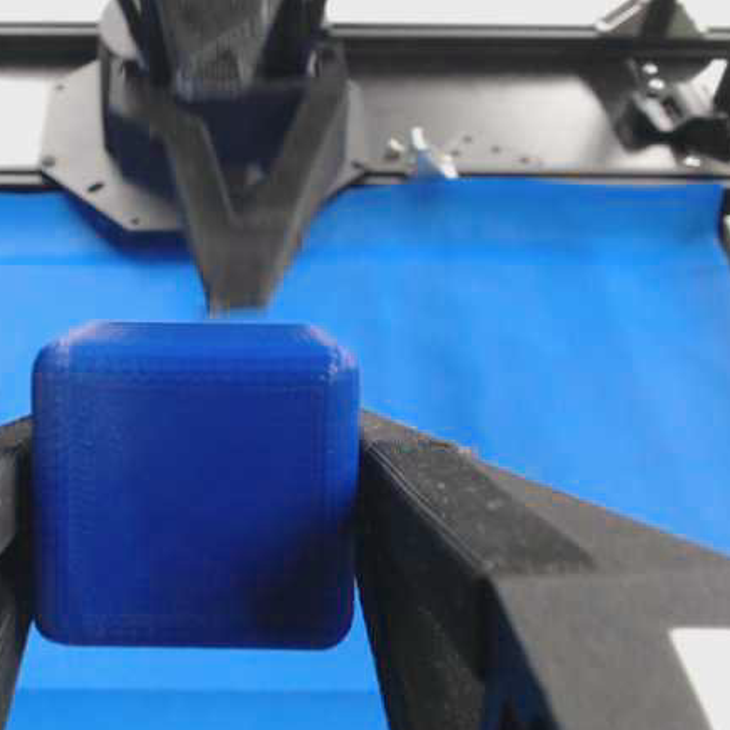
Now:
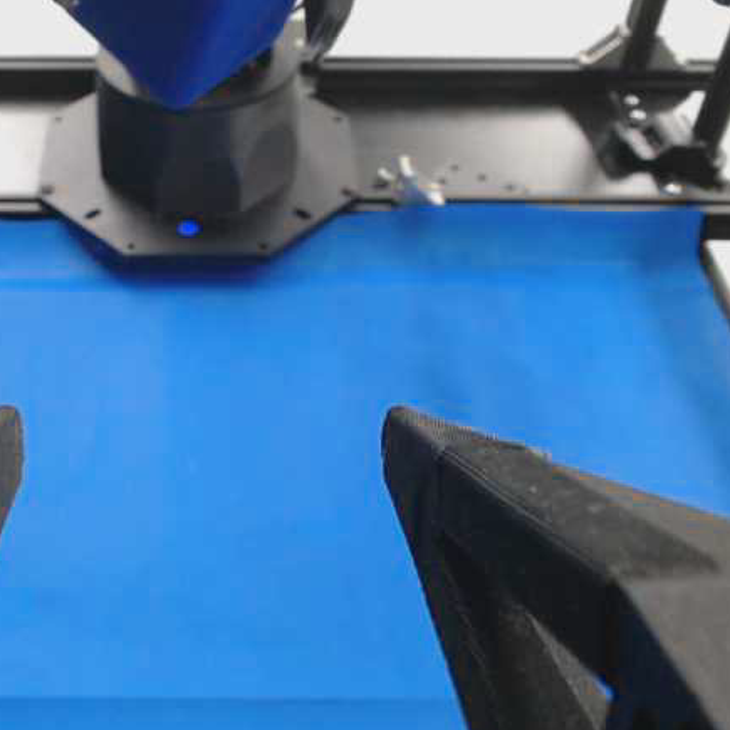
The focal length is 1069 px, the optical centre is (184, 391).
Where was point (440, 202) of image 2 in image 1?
[453, 175]
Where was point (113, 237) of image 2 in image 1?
[116, 211]
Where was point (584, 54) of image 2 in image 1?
[602, 21]
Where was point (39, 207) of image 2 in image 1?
[40, 179]
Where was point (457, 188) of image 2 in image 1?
[470, 161]
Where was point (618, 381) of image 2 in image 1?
[634, 363]
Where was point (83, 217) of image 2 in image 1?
[85, 190]
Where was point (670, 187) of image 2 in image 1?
[689, 160]
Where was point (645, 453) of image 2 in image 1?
[661, 438]
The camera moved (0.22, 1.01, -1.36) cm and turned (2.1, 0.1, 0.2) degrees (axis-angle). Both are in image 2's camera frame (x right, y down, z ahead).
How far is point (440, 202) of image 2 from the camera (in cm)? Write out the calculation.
In image 1: (453, 175)
Lens distortion: small
Without the rotation = (453, 175) rotated by (-2.1, -0.1, -0.2) degrees = (449, 215)
Disparity in y = 215 - 202 = 13 px
Pixels from centre = 215 - 391 = -176 px
Depth = (focal length × move down - pixels from centre × move ahead) / disparity = (1069 × 1.01 - (-176) × (-1.36)) / 13 = (1079.69 - 239.36) / 13 = 840.33 / 13 = 64.6 cm
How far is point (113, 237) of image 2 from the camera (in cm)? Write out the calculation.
In image 1: (116, 211)
Lens distortion: small
Without the rotation = (116, 211) rotated by (-2.1, -0.1, -0.2) degrees = (114, 251)
Disparity in y = 251 - 237 = 14 px
Pixels from centre = 251 - 391 = -140 px
Depth = (focal length × move down - pixels from centre × move ahead) / disparity = (1069 × 1.01 - (-140) × (-1.36)) / 14 = (1079.69 - 190.4) / 14 = 889.29 / 14 = 63.5 cm
